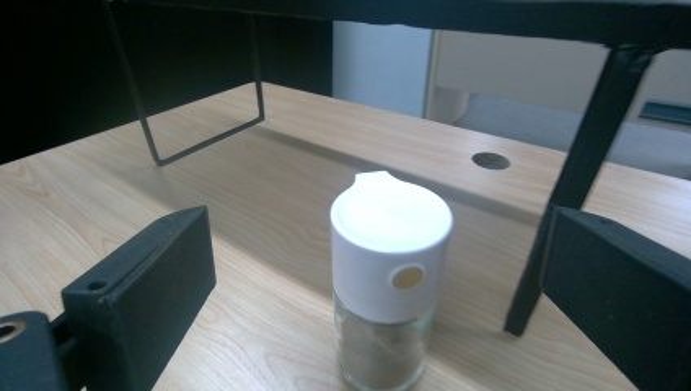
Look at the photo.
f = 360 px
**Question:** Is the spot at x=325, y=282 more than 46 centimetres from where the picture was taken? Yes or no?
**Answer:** No.

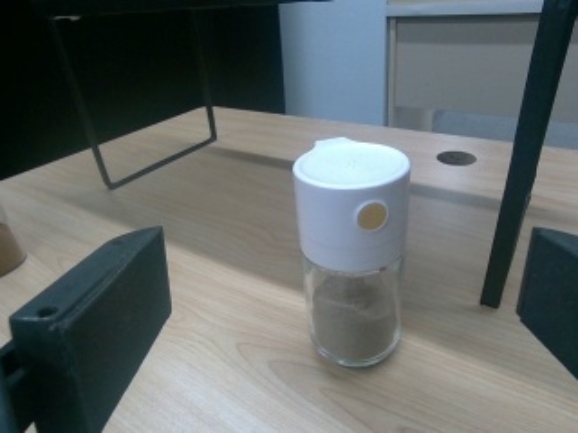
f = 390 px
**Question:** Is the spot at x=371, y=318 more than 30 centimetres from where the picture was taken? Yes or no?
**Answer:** No.

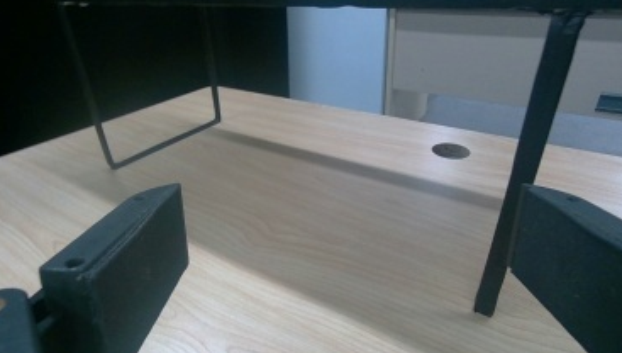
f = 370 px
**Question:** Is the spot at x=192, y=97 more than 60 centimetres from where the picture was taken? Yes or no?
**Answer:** Yes.

